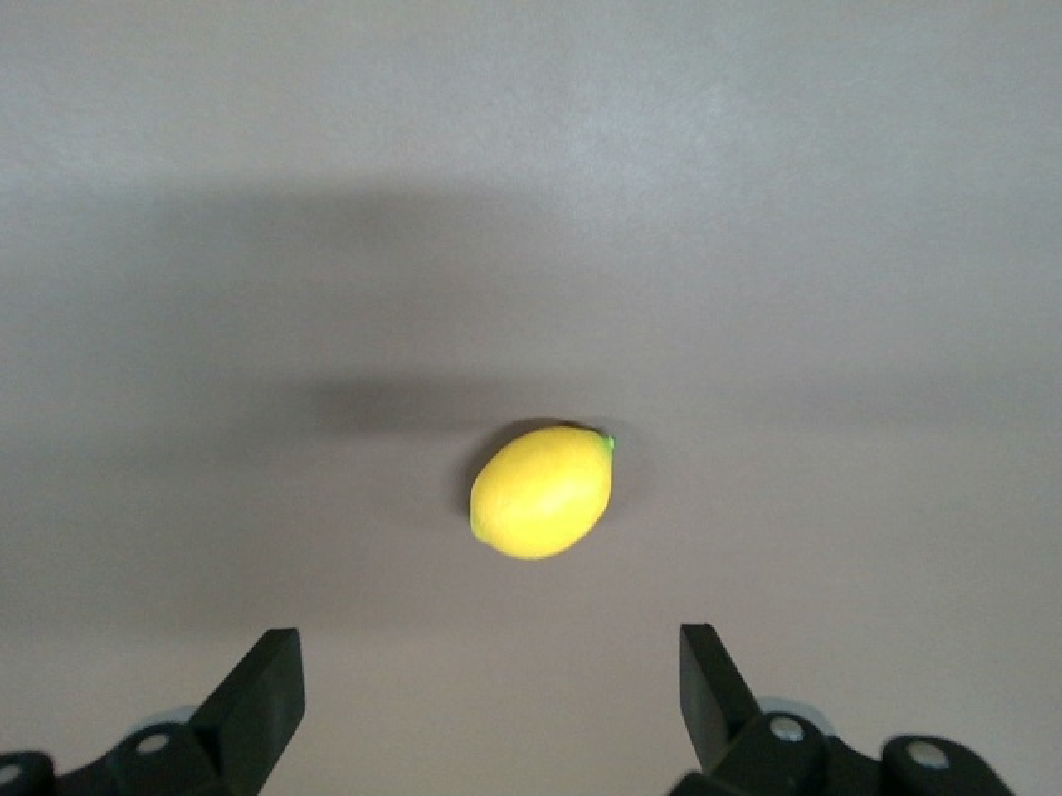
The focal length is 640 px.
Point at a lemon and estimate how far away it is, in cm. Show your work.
Location: (540, 496)
Edge pixels: (472, 492), (609, 492)
Size in pixels = 609 − 472 = 137 px
Physical size ≈ 7.3 cm
Depth = focal length × physical size / size in pixels = 640 × 7.3 / 137 = 34.1 cm
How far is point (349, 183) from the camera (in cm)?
32.0
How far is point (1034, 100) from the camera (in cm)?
32.0
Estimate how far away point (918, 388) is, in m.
0.367
